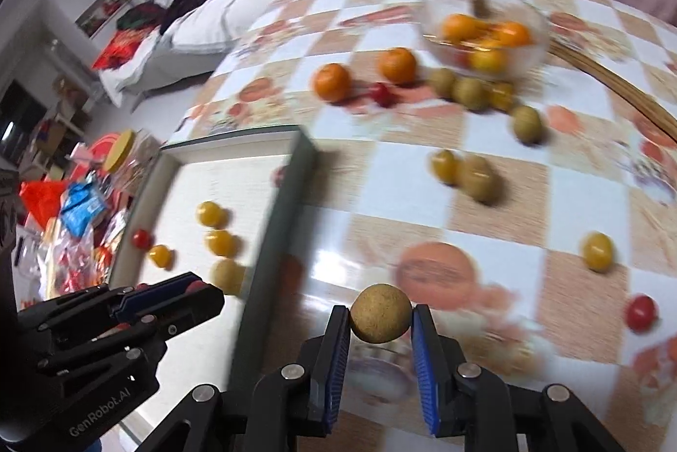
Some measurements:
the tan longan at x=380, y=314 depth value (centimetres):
11
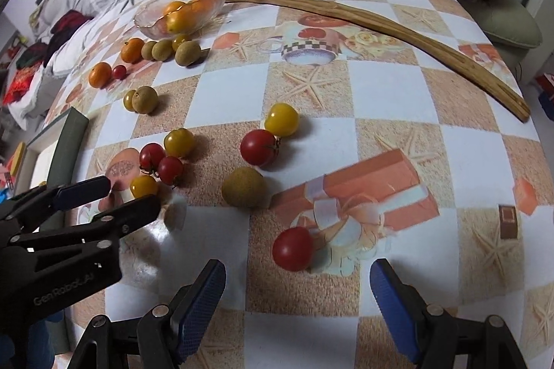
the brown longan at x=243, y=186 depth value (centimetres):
13
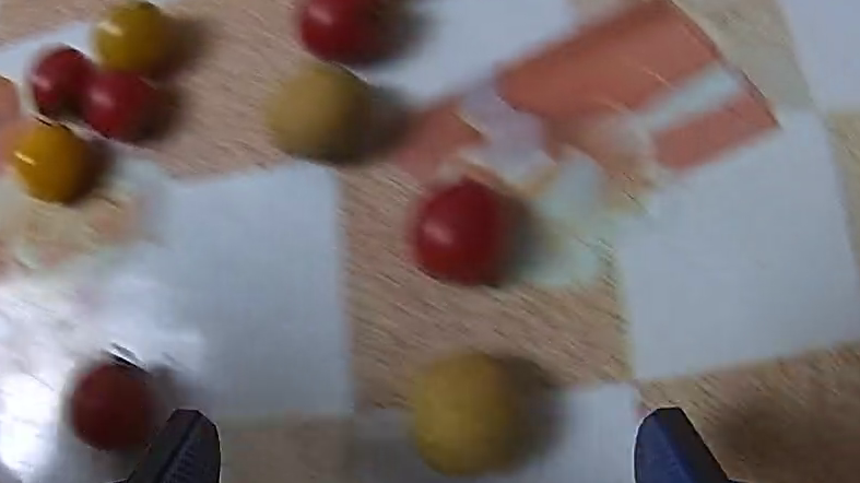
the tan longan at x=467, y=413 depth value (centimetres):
13
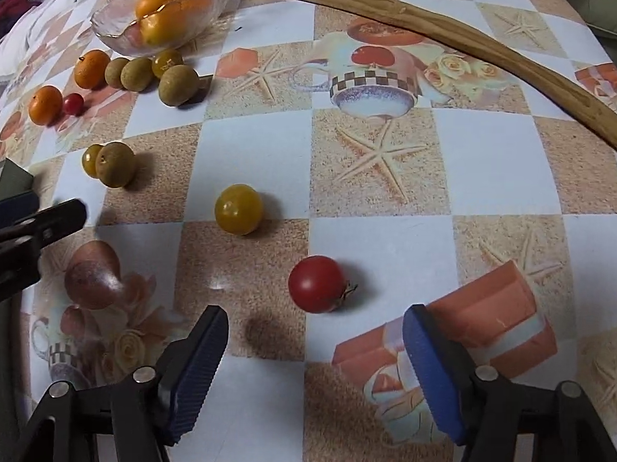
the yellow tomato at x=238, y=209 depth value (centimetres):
13
